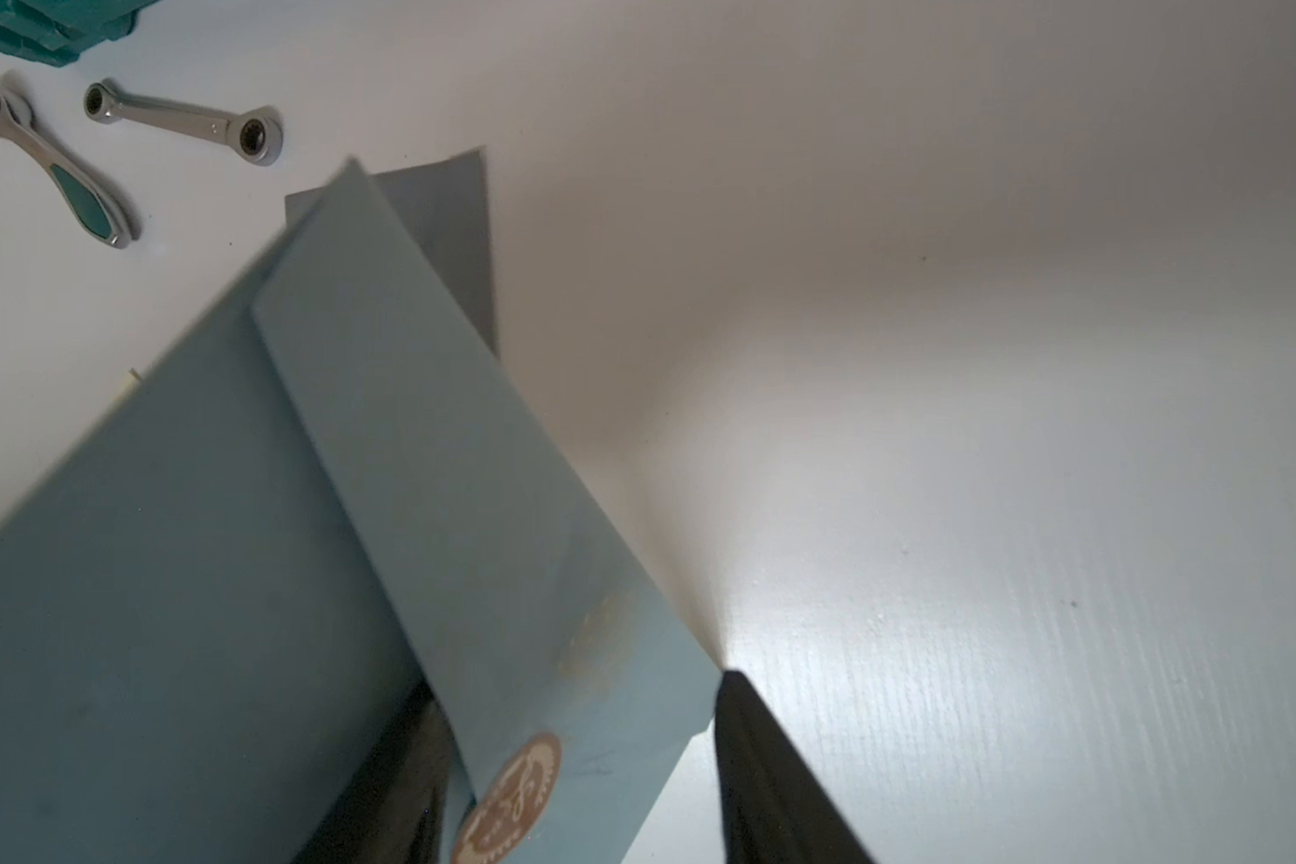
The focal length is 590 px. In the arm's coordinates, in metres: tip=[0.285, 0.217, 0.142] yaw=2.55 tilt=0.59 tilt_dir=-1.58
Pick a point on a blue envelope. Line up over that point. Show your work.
Blue envelope: pixel (284, 440)
Where the gripper would land: (699, 529)
Offset right in the image: about -0.034 m
Offset up in the image: about 0.042 m
Image right, in the arm's axes = (cos(yaw), sin(yaw)) = (cos(2.55), sin(2.55)) = (-0.830, 0.558)
Image up, in the arm's axes = (-sin(yaw), cos(yaw)) = (-0.558, -0.830)
Move = offset right * image right + offset up * image up = -0.034 * (-0.830, 0.558) + 0.042 * (-0.558, -0.830) = (0.005, -0.054) m
Target = tip + move = (0.285, 0.217) + (0.005, -0.054) = (0.290, 0.163) m
Distance to move = sqrt(0.005^2 + (-0.054)^2) = 0.054 m
Lined up before moving (within 0.02 m)? 0.054 >= 0.02, so no
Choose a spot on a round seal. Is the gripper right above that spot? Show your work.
Round seal: pixel (522, 805)
Where the gripper would land: (699, 529)
Offset right in the image: about -0.020 m
Offset up in the image: about -0.030 m
Image right, in the arm's axes = (cos(yaw), sin(yaw)) = (cos(2.55), sin(2.55)) = (-0.830, 0.558)
Image up, in the arm's axes = (-sin(yaw), cos(yaw)) = (-0.558, -0.830)
Move = offset right * image right + offset up * image up = -0.020 * (-0.830, 0.558) + (-0.030) * (-0.558, -0.830) = (0.033, 0.014) m
Target = tip + move = (0.285, 0.217) + (0.033, 0.014) = (0.318, 0.231) m
Distance to move = sqrt(0.033^2 + 0.014^2) = 0.036 m
Lined up (within 0.02 m)? 0.036 >= 0.02, so no
